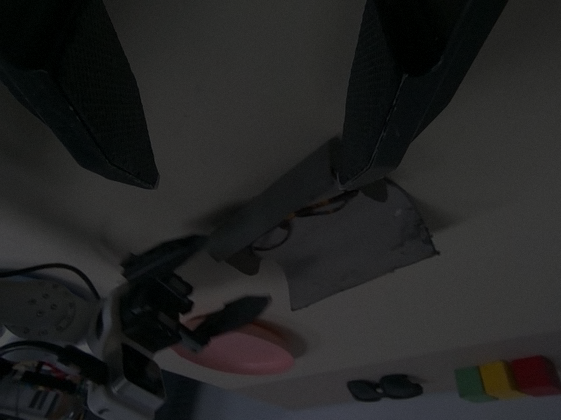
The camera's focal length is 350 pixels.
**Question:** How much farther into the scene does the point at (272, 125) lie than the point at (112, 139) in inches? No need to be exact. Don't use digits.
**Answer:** six inches

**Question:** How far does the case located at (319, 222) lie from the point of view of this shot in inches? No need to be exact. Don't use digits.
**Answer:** eleven inches

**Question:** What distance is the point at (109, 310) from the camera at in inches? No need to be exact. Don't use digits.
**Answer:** eleven inches

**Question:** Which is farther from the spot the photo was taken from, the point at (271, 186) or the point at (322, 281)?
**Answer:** the point at (322, 281)

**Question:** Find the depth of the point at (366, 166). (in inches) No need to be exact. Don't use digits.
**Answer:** three inches

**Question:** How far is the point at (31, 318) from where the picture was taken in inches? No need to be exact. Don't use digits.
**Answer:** twelve inches

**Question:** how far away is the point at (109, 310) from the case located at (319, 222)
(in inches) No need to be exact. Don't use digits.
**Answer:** seven inches

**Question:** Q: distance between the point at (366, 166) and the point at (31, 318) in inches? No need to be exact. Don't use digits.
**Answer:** thirteen inches

